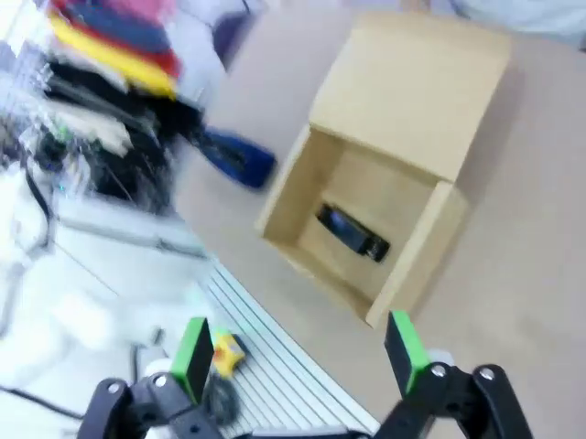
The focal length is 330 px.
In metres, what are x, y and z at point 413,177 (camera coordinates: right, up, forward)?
(0.166, 0.068, 0.439)

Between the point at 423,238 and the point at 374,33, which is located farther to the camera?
the point at 374,33

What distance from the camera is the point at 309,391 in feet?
2.07

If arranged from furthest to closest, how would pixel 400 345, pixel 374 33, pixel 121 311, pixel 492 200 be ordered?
pixel 121 311 > pixel 374 33 > pixel 492 200 > pixel 400 345

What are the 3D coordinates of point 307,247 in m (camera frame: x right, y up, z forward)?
(0.021, -0.034, 0.545)

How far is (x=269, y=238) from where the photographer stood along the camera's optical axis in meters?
0.51

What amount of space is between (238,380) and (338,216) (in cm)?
55.1

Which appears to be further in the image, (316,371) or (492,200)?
(316,371)

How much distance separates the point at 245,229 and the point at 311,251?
0.567ft

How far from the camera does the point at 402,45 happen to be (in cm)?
38.0

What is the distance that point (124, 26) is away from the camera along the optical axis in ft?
4.12

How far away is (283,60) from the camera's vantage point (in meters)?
0.67

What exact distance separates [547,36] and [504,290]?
37.5cm

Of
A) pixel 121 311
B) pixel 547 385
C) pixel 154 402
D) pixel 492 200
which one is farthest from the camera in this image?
pixel 121 311

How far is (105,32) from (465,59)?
1.60m

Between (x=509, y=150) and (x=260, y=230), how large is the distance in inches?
14.57

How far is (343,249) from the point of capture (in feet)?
1.63

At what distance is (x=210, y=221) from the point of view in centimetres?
73.6

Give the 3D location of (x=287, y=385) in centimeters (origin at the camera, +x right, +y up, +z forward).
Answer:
(-1.4, -34.9, 67.2)

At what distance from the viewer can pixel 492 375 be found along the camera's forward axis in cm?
8.5

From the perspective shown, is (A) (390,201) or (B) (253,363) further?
(B) (253,363)

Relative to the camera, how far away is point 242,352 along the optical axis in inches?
29.51

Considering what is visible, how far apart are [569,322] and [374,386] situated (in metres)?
0.27
